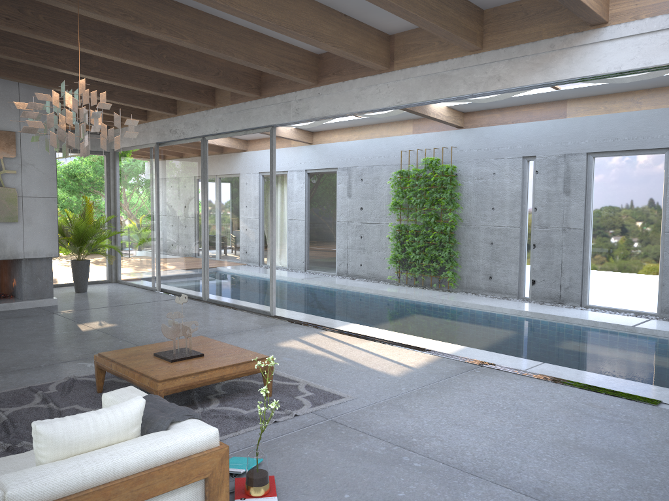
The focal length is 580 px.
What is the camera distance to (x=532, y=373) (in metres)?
5.59

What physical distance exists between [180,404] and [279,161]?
34.9 feet

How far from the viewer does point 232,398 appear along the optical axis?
4.77 m

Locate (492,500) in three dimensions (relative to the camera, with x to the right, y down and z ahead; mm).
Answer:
(863, 1370, 3167)

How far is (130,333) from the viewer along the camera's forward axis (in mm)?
7255

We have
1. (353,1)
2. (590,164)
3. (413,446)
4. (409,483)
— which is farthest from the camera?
(590,164)

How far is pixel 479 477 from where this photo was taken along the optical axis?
345cm

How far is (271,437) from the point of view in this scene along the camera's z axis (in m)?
4.01

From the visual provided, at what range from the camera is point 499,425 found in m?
4.28

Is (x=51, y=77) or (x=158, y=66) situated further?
(x=51, y=77)

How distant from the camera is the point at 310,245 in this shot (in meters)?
14.1

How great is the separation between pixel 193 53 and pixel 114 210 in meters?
5.56

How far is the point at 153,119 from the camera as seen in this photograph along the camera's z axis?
10.4 m

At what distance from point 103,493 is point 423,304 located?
7975 mm

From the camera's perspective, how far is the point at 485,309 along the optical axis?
31.1ft

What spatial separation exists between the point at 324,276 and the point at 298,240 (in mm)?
1448

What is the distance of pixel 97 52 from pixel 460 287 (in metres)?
7.35

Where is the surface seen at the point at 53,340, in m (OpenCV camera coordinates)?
(-3.29, 1.06, 6.80)

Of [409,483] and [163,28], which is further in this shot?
[163,28]

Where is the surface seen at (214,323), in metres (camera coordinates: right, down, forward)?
(-1.64, 0.99, 7.91)

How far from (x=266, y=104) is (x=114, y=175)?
5235 millimetres

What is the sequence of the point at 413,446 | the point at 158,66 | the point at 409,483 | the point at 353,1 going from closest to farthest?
1. the point at 409,483
2. the point at 413,446
3. the point at 353,1
4. the point at 158,66
